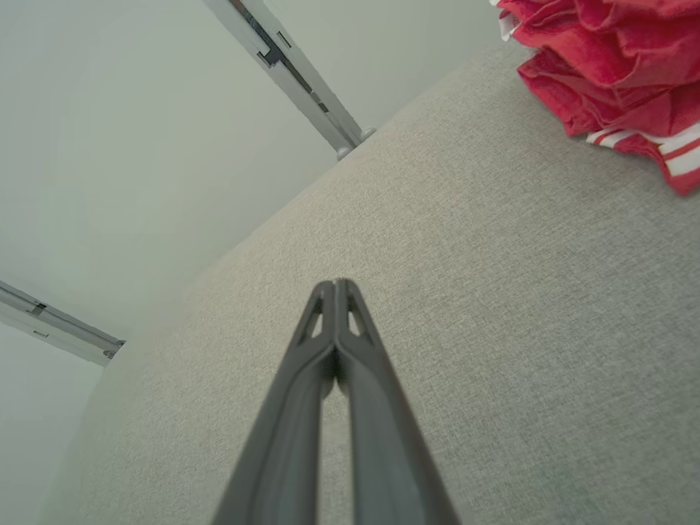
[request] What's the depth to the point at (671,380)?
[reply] 15.6 cm.
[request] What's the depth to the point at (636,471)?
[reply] 15.0 cm.
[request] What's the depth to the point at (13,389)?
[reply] 81.6 cm.
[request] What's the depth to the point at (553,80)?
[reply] 26.5 cm.
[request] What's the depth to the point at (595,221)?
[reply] 20.7 cm.
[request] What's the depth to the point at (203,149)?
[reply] 79.6 cm.
